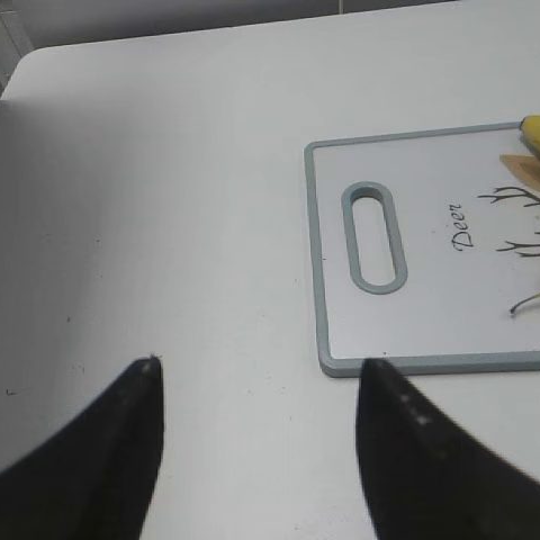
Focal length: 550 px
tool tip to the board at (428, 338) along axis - 0.215 metres
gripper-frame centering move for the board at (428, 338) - 0.113 metres to the right; 0.109 metres down
